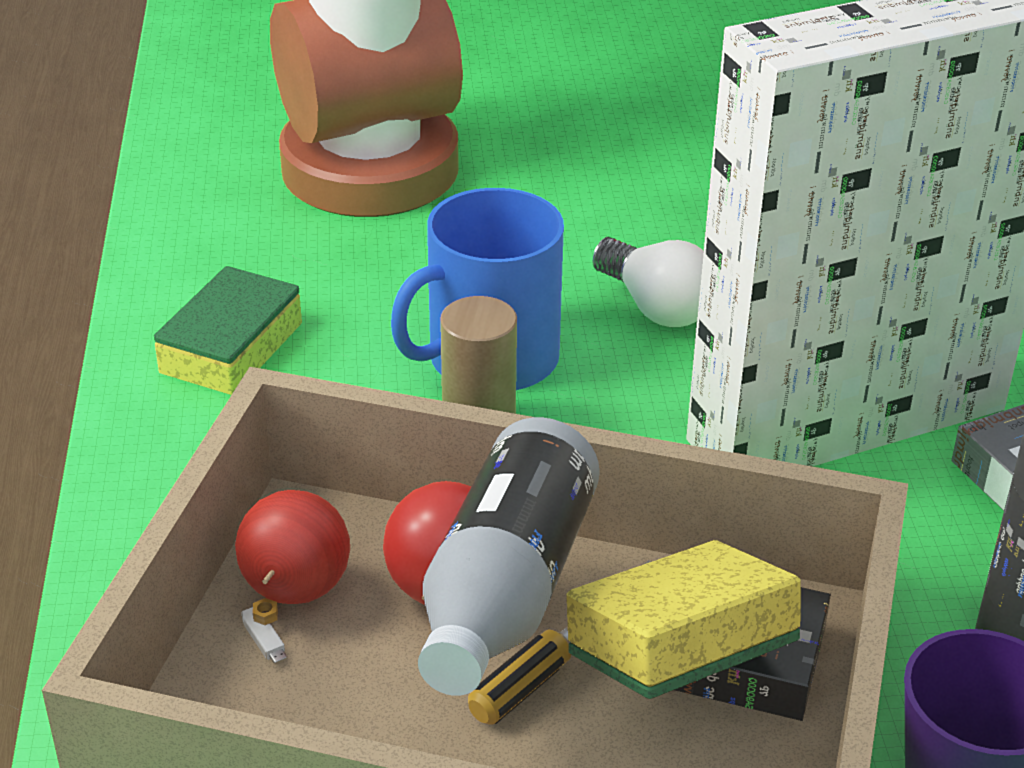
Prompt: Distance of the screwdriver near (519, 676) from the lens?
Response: 893 millimetres

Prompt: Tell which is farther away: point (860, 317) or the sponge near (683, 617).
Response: point (860, 317)

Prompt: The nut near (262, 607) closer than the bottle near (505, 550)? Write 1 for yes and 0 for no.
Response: 0

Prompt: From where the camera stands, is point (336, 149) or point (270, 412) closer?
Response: point (270, 412)

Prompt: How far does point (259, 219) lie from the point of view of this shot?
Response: 1276 millimetres

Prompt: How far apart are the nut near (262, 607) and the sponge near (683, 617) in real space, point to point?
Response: 246 millimetres

